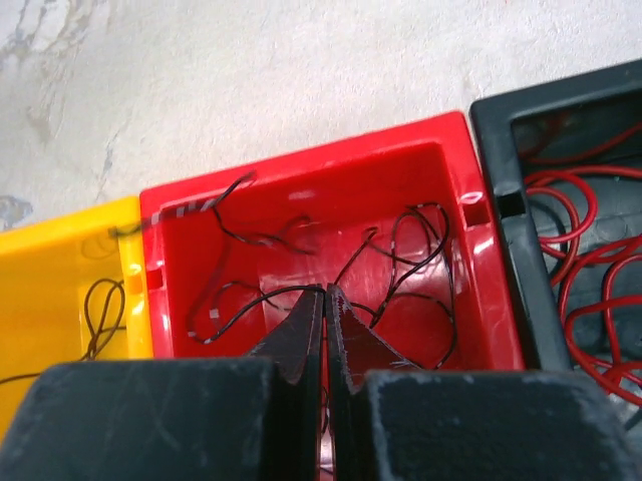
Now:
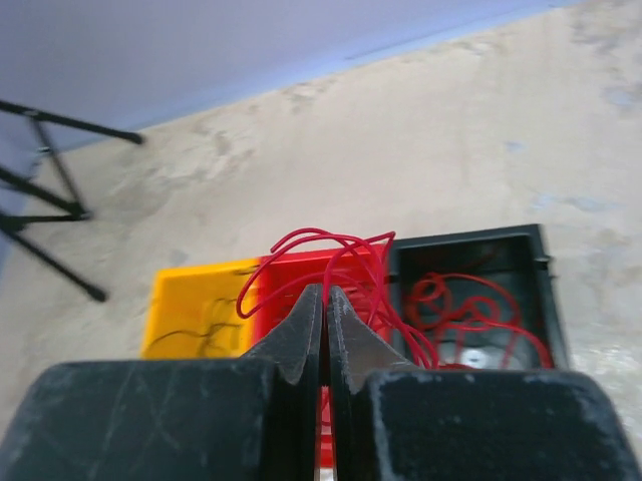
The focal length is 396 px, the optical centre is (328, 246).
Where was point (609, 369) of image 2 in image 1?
out of view
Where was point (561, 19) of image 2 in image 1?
out of view
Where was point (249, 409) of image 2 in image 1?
on the gripper
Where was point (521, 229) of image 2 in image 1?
out of view
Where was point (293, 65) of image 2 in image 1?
out of view
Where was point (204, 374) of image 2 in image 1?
on the gripper
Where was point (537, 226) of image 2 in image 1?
out of view
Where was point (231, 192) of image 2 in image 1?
[85, 71]
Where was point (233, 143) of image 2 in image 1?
out of view
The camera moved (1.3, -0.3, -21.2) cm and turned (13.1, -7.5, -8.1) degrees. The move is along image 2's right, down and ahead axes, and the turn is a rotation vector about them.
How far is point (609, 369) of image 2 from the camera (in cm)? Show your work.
In image 1: out of view, so can't triangulate
Estimated depth ≈ 31.1 cm
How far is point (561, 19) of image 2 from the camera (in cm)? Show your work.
In image 1: out of view, so can't triangulate
Estimated depth ≈ 45.1 cm
